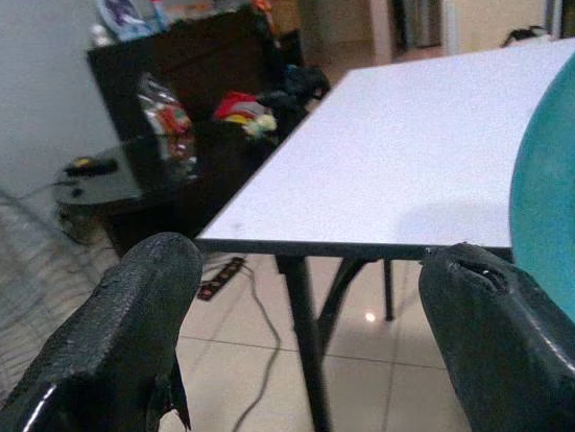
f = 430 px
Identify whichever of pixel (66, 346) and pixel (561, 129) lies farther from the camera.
pixel (561, 129)
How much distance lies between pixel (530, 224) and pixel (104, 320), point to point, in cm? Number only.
18.9
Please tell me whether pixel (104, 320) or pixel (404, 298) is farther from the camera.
pixel (404, 298)
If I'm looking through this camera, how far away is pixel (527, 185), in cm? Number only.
19.5
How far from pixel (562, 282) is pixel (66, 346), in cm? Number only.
19.6
